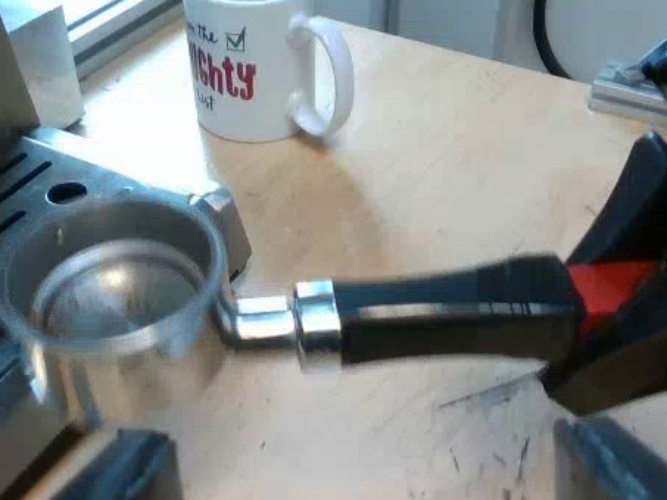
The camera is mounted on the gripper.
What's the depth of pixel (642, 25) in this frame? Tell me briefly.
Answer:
Roughly 139.4 cm from the viewpoint.
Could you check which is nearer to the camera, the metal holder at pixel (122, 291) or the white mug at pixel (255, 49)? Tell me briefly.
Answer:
The metal holder is closer to the camera.
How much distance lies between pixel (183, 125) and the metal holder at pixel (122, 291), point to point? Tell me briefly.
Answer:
Estimated: 33.6 cm.
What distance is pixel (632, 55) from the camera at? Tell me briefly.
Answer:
The camera is 142.6 cm from pixel (632, 55).
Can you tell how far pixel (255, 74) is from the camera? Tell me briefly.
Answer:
Roughly 55.3 cm from the viewpoint.
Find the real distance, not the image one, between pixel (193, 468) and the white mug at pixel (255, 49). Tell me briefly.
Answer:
That's roughly 26.7 cm.
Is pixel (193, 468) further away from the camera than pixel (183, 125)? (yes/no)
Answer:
no
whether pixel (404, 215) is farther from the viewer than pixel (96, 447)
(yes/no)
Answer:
yes
